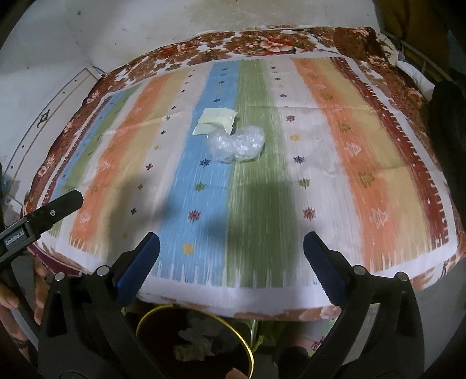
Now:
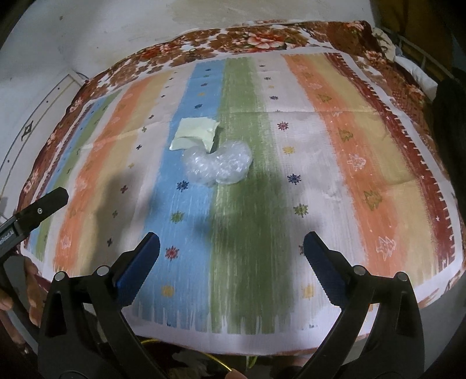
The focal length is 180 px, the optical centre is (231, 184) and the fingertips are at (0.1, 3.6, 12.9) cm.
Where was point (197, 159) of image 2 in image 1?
[220, 138]
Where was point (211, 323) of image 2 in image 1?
[226, 277]
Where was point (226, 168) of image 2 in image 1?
[245, 144]
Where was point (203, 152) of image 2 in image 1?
[225, 133]
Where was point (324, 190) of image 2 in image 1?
[324, 169]
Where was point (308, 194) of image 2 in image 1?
[311, 171]
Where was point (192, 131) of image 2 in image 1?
[215, 118]
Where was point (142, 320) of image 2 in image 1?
[160, 279]
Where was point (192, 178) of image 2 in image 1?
[215, 153]
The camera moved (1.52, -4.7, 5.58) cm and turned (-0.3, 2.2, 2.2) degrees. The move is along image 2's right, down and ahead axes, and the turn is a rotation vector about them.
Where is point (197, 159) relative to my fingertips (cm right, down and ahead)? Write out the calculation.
In image 1: (220, 138)
Lens distortion: small
Without the rotation = (220, 138) rotated by (0.3, -2.2, -2.2) degrees = (211, 137)
Parallax in y = 137 - 159 = -22 px
Pixels from centre = 137 - 184 = -47 px
Depth = (focal length · move down - pixels from centre · move ahead) / parallax = (180 · (-4.7) - (-47) · 5.58) / (-22) = (-846 - (-262.26)) / (-22) = -583.74 / (-22) = 26.5 cm
Right of the camera = (x - centre x) · depth / focal length = (197 - 231) · 26.5 / 180 = -5.0 cm
Down from the camera = (y - centre y) · depth / focal length = (159 - 184) · 26.5 / 180 = -3.7 cm
From the fingertips = (right, down, depth) - fingertips = (-5.0, -3.7, 26.5) - (0.1, 3.6, 12.9) = (-5.1, -7.3, 13.6) cm
Is that point where the fingertips would close? no
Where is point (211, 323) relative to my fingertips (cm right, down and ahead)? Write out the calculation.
In image 1: (226, 277)
Lens distortion: too large to triangulate
Depth ≈ 18.2 cm
Right of the camera ≈ -2.6 cm
Down from the camera ≈ 18.2 cm
From the fingertips = (right, down, depth) - fingertips = (-2.6, 18.2, 18.2) - (0.1, 3.6, 12.9) = (-2.7, 14.6, 5.3) cm
Is that point where the fingertips would close? no
